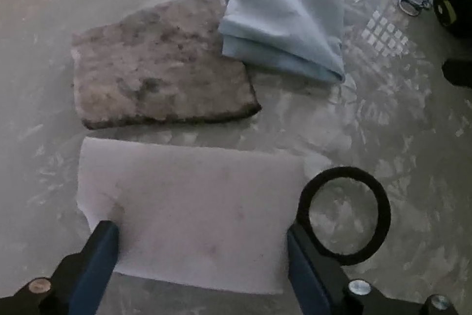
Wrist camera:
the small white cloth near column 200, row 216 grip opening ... 5.9 centimetres
